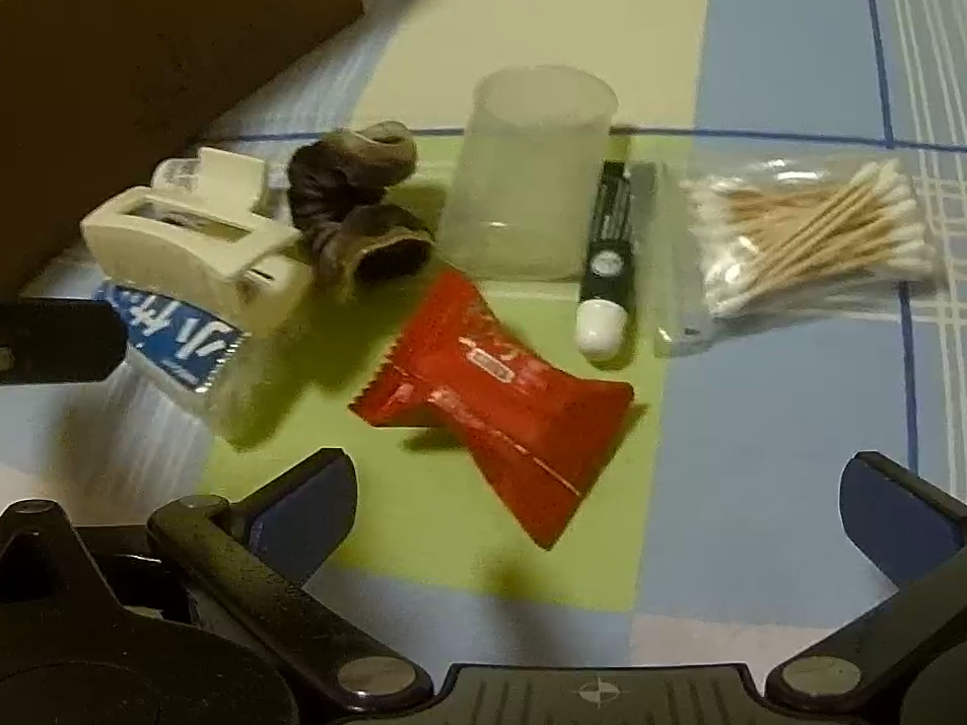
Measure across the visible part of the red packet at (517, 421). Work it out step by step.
Actual size ≈ 7.1 cm
Edge pixels: (395, 340), (599, 476)
Size in the image = √((599 - 395)² + (476 - 340)²) = 245 px
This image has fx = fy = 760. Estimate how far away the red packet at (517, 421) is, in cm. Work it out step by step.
Distance from the camera = focal length · actual size / size in the image = 760 · 7.1 / 245 = 22.0 cm
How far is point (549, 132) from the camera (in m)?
0.272
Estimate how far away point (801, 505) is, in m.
0.203
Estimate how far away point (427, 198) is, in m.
0.287
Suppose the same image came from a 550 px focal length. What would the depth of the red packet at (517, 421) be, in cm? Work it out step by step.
Distance from the camera = focal length · actual size / size in the image = 550 · 7.1 / 245 = 15.9 cm
